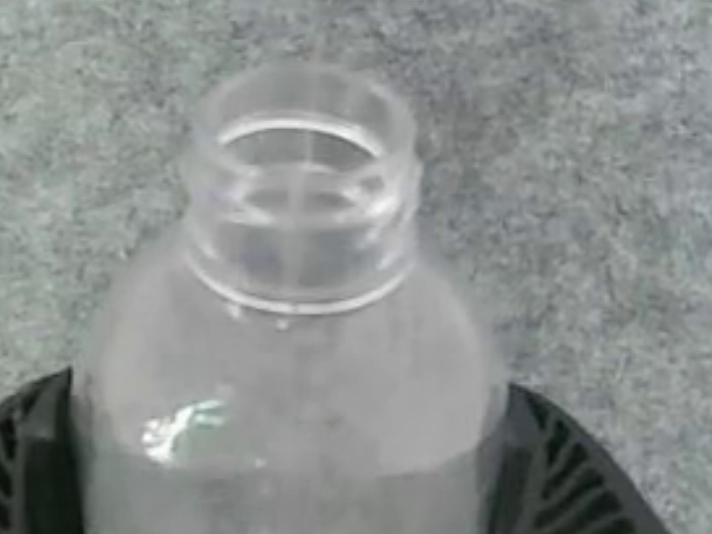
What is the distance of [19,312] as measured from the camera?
0.873 feet

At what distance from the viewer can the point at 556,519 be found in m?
0.113

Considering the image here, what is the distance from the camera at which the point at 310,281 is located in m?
0.117

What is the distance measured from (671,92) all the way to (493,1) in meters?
0.050

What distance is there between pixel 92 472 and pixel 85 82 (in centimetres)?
17.4

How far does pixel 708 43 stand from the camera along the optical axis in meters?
0.302

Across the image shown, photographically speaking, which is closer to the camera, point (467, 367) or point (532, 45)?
point (467, 367)

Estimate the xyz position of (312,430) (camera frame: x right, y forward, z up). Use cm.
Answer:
(-0.4, 11.6, -1.6)

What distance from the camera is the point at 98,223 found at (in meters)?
0.273

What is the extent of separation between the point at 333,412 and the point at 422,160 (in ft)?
0.570

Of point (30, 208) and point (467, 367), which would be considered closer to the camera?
point (467, 367)

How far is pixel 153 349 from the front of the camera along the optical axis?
12.0 cm

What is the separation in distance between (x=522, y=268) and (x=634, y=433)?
0.149ft

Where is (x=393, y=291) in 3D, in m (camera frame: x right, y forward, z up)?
(0.004, 0.122, -0.003)

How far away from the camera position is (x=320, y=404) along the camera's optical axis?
0.117 m

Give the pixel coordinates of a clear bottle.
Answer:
(286,441)

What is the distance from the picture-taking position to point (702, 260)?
11.32 inches

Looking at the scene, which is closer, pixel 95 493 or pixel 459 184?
pixel 95 493
